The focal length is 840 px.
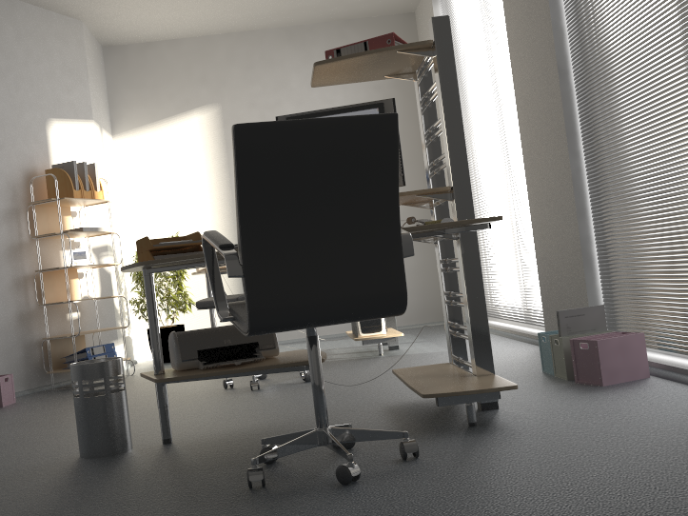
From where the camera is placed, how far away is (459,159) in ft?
11.0

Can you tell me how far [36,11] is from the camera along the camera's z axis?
21.5 feet

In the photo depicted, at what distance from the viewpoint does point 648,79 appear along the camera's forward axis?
3.63m

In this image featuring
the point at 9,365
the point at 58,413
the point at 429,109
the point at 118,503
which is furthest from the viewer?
the point at 9,365

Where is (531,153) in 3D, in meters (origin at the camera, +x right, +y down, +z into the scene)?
(1.12, -0.62, 5.10)

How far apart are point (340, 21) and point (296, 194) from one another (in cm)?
602

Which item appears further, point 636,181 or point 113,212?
point 113,212

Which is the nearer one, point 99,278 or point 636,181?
point 636,181

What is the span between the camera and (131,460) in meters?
3.12

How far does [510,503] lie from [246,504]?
0.72 m

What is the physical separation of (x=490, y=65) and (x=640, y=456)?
4.09 meters

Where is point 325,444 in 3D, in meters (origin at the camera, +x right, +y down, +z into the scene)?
(-0.06, 0.58, 2.64)

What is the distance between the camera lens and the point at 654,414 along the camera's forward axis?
9.57 feet

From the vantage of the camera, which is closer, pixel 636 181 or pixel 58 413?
pixel 636 181

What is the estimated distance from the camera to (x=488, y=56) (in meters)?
6.08

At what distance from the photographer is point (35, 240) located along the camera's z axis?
20.5 ft

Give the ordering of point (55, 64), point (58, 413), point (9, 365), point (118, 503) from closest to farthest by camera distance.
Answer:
point (118, 503) < point (58, 413) < point (9, 365) < point (55, 64)

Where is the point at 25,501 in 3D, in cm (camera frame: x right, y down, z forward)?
(-102, 78, 265)

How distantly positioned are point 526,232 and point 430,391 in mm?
3184

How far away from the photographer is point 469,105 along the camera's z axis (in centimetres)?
680

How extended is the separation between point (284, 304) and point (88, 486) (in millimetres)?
986

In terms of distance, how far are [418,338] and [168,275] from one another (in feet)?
7.55

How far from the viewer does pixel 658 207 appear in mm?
3693
